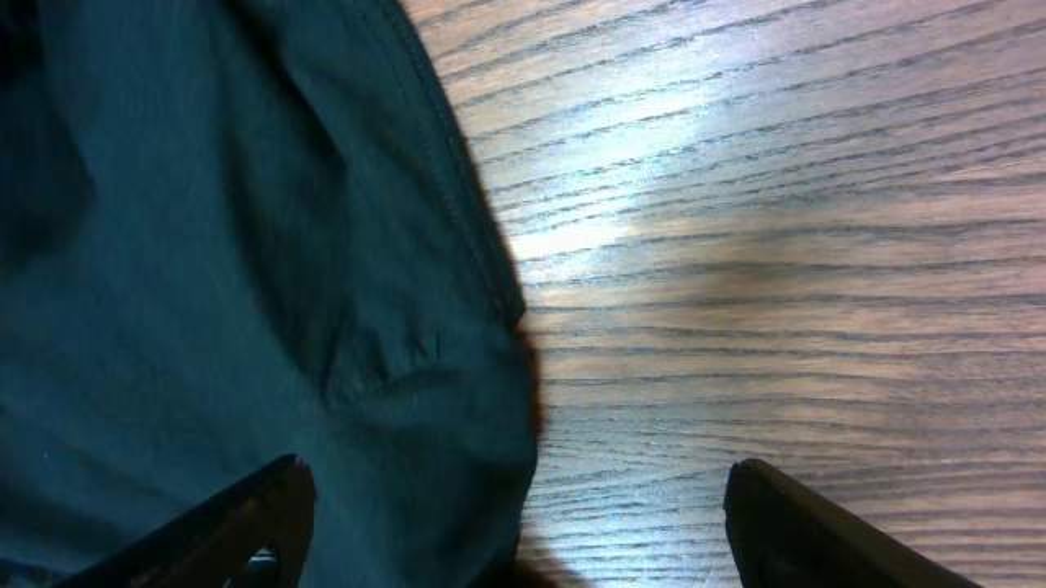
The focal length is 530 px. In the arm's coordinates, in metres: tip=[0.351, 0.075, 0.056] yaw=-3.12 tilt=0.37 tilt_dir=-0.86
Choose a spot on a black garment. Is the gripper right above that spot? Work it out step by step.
Black garment: pixel (263, 304)
Going straight down, the gripper lands at: (572, 377)
Offset right in the picture ~ -0.103 m
Offset up in the picture ~ 0.018 m
Picture right, in the arm's axes = (cos(yaw), sin(yaw)) = (cos(-3.12), sin(-3.12)) = (-1.000, -0.022)
Picture up, in the arm's axes = (-sin(yaw), cos(yaw)) = (0.022, -1.000)
Move = offset right * picture right + offset up * picture up = -0.103 * (-1.000, -0.022) + 0.018 * (0.022, -1.000) = (0.103, -0.016) m
Target = tip + move = (0.351, 0.075) + (0.103, -0.016) = (0.454, 0.059) m
Distance to move = sqrt(0.103**2 + (-0.016)**2) = 0.104 m
Lined up (within 0.02 m)? 0.104 >= 0.02, so no
